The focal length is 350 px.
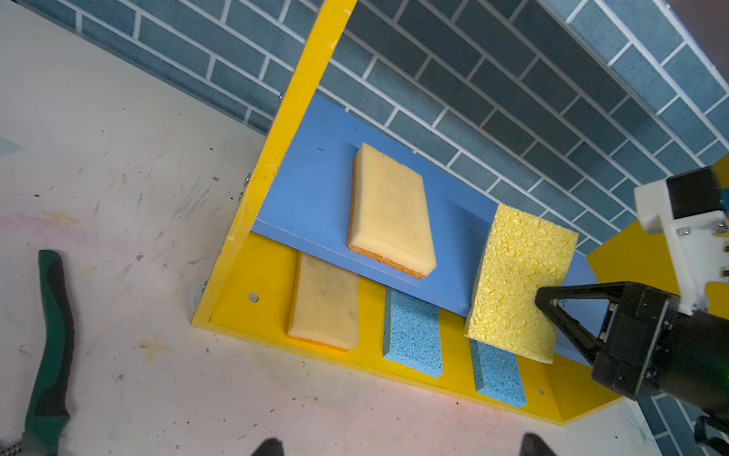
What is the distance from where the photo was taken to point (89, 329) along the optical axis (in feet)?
0.953

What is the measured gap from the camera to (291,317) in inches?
13.84

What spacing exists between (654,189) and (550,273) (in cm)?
9.9

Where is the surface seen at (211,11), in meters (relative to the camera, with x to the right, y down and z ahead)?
(-0.189, -0.254, 0.483)

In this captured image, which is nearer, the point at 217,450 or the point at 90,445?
the point at 90,445

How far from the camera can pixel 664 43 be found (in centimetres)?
45.3

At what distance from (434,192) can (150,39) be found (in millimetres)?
424

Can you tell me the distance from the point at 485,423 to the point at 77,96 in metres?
0.585

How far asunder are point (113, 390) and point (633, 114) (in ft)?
2.297

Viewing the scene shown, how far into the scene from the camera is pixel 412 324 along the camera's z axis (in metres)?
0.424

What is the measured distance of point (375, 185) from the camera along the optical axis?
302 mm

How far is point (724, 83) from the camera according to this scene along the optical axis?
47.8 cm

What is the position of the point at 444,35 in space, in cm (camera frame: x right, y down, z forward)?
(10.8, -23.6, 47.3)

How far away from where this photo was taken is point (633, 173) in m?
0.581

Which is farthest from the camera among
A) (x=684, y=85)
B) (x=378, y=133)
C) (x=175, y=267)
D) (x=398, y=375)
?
(x=684, y=85)

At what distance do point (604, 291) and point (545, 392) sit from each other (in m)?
0.343

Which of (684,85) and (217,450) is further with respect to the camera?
(684,85)

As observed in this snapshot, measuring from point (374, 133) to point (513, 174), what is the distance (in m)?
0.316

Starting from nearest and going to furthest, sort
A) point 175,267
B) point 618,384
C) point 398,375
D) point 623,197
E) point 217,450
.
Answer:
point 618,384, point 217,450, point 175,267, point 398,375, point 623,197

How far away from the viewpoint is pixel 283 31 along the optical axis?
0.491 m

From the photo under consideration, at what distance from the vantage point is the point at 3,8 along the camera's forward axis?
0.451 meters

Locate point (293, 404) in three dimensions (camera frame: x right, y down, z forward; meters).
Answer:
(-0.063, 0.152, 0.327)

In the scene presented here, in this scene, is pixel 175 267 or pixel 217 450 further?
pixel 175 267
